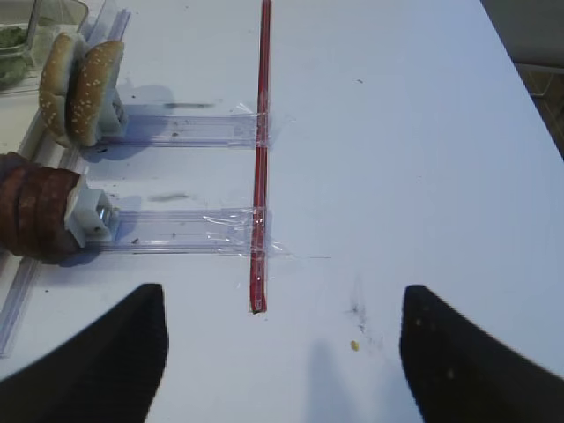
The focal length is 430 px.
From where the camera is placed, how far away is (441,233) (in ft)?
1.103

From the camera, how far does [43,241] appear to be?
0.281 m

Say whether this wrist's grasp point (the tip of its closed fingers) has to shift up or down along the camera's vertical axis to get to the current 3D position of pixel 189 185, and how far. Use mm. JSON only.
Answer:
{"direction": "up", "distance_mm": 44}

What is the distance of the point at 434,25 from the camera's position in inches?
19.97

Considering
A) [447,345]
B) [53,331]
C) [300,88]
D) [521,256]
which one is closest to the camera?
[447,345]

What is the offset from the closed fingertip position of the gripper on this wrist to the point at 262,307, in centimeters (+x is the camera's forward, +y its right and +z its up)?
(17.9, -1.5, -4.3)

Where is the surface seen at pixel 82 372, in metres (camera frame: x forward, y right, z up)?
(0.076, -0.035, -0.030)

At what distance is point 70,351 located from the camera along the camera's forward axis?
83mm

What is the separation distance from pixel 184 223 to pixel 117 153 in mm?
100

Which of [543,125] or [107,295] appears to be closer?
[107,295]

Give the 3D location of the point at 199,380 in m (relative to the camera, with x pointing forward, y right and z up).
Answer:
(0.271, -0.053, -0.114)

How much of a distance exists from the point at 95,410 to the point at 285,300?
229 mm

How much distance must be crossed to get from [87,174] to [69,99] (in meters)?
0.069

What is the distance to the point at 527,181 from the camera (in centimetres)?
36.8

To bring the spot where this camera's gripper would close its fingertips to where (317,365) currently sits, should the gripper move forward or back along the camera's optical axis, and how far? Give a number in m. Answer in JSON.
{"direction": "forward", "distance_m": 0.157}

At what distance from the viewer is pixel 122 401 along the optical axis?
0.301 ft

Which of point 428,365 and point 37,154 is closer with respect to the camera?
point 428,365

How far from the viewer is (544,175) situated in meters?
0.373

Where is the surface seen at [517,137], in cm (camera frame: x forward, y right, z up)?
(39.9, 21.4, 5.6)

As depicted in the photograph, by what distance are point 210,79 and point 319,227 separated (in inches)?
8.18

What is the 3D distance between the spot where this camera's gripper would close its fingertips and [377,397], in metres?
0.181

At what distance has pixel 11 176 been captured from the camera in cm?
28.2

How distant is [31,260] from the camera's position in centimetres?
31.8

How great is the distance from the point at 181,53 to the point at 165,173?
169 millimetres

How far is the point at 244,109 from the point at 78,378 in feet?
1.195

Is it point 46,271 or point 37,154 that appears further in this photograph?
point 37,154

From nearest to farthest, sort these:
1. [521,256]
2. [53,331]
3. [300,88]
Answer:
[53,331] → [521,256] → [300,88]
